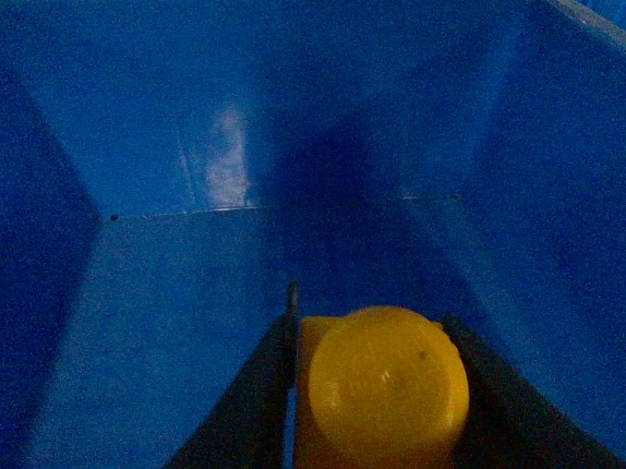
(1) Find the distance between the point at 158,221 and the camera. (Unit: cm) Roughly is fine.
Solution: roughly 36 cm
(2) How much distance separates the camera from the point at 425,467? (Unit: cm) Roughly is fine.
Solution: roughly 7 cm
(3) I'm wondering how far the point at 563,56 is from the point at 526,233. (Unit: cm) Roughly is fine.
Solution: roughly 11 cm
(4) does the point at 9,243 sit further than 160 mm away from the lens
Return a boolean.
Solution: true
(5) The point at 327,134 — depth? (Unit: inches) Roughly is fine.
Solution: roughly 13 in
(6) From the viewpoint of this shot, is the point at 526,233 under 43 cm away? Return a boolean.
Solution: true
